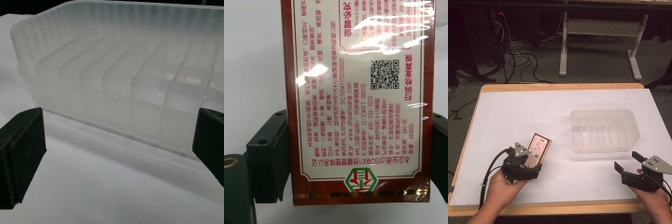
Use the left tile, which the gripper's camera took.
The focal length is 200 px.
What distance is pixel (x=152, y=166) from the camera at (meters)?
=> 0.181m
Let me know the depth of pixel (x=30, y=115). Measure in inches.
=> 3.4in
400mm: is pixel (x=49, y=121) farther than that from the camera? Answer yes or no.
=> no
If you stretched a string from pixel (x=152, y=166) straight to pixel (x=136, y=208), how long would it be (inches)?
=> 1.6in
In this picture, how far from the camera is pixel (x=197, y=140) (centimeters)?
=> 10.1cm
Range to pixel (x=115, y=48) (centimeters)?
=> 23.0cm
